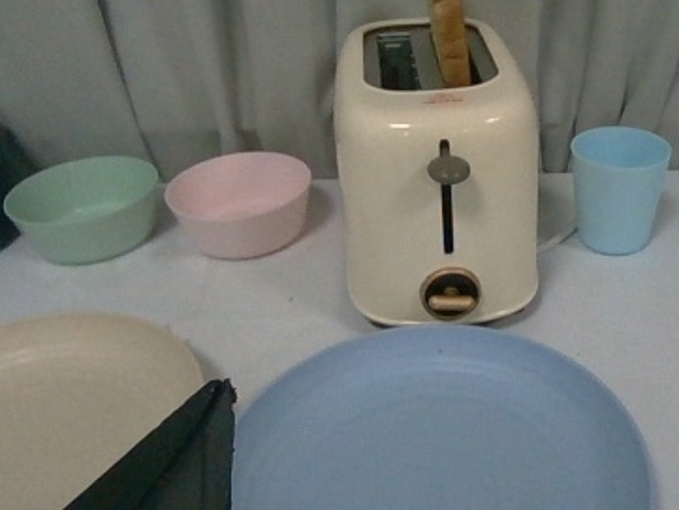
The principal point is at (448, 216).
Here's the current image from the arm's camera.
[request] Can you work out the 3D position of the toaster relative to the camera? Please use x right, y down, z forward and give the numbers in millimeters.
[reply] [-7, -34, 443]
